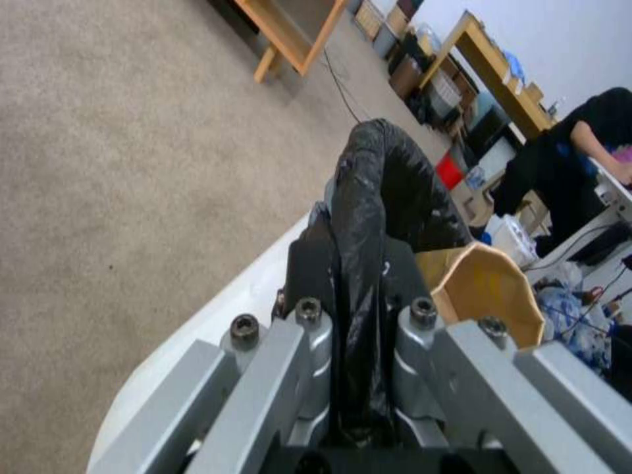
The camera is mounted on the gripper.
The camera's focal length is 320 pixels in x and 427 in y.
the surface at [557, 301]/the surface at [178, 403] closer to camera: the surface at [178, 403]
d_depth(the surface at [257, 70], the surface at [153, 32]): 33.1 cm
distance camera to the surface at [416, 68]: 304.3 cm
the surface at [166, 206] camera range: 72.2 cm
